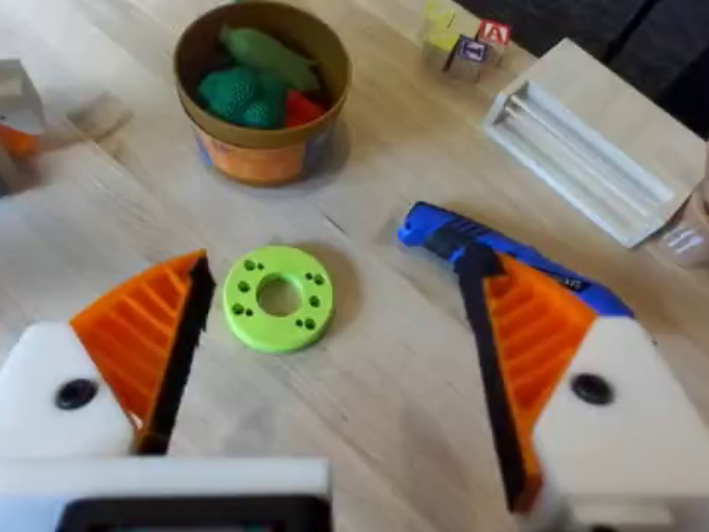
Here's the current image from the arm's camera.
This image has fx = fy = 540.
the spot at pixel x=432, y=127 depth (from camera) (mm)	548
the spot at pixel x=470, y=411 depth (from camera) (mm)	435
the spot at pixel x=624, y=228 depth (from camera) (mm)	521
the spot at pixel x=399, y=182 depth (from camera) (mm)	515
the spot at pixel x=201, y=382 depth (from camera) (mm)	409
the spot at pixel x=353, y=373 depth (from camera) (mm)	432
